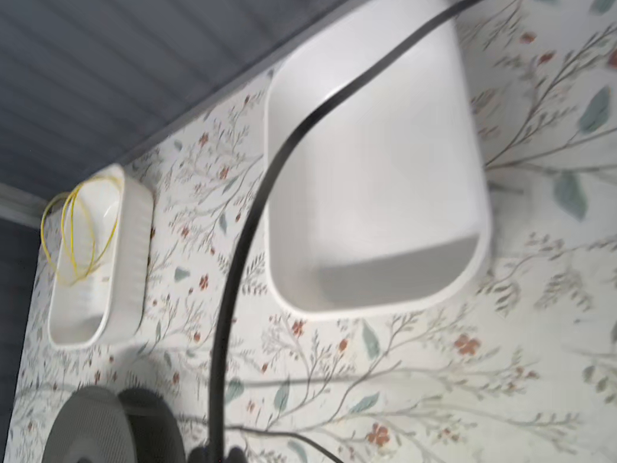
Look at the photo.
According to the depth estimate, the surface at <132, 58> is 50.9 cm from the camera.
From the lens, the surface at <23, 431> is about 58.8 cm away.
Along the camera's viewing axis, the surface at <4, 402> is 66.6 cm out.
